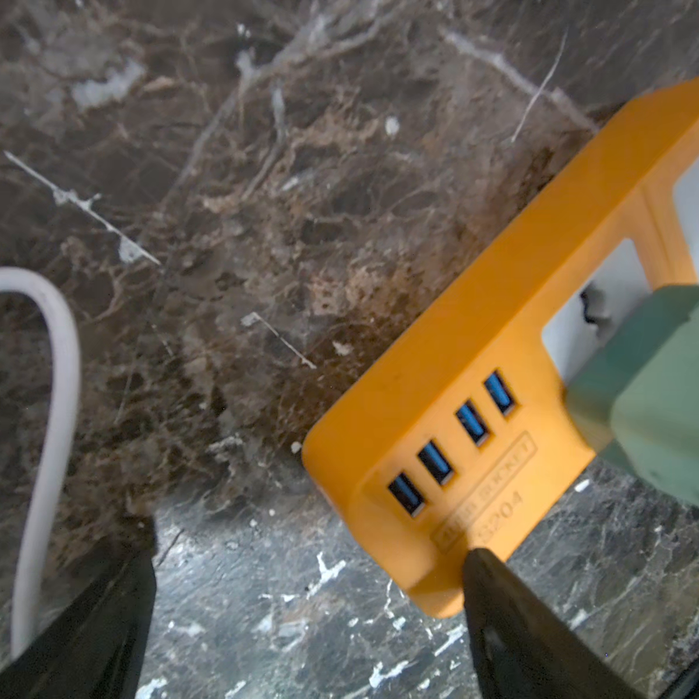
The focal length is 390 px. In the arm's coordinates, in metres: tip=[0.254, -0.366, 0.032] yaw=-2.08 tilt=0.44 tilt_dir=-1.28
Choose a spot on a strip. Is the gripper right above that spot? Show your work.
Strip: pixel (505, 303)
Spot straight below the gripper: (281, 523)
Gap right in the image ≈ 0.050 m
Gap up in the image ≈ 0.060 m
Image right, in the arm's axes = (cos(yaw), sin(yaw)) = (cos(-2.08), sin(-2.08)) = (-0.487, -0.873)
Image up, in the arm's axes = (-sin(yaw), cos(yaw)) = (0.873, -0.487)
Move = gap right × image right + gap up × image up = 0.050 × (-0.487, -0.873) + 0.060 × (0.873, -0.487) = (0.028, -0.073) m
New position = tip + move = (0.254, -0.366) + (0.028, -0.073) = (0.282, -0.439) m
Length of the move = √(0.028² + (-0.073)²) = 0.078 m
Lined up (within 0.02 m)? 0.078 ≥ 0.02, so no
